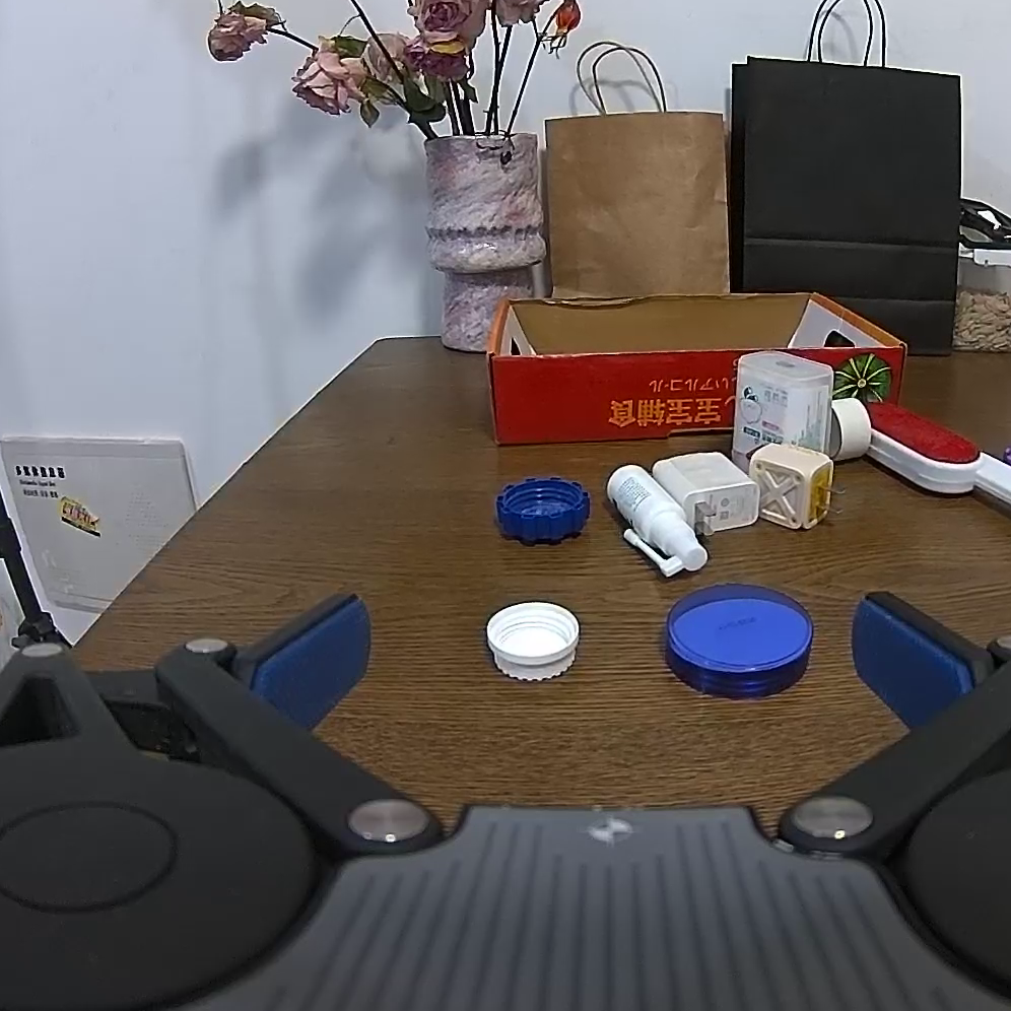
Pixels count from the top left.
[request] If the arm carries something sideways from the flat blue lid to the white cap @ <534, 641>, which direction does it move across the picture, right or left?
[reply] Left.
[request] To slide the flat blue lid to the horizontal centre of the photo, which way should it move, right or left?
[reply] Left.
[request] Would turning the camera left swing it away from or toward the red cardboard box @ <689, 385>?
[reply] Away from.
